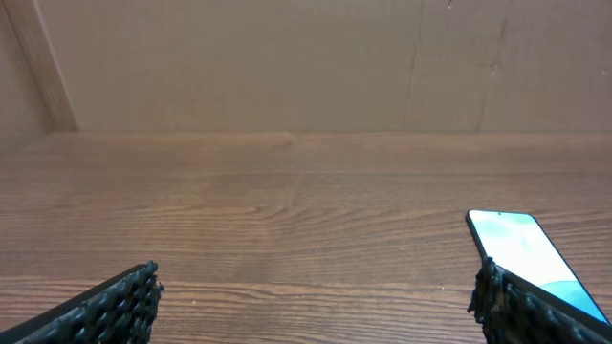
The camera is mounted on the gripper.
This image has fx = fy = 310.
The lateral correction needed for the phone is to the right.
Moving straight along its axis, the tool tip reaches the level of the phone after 197 mm.
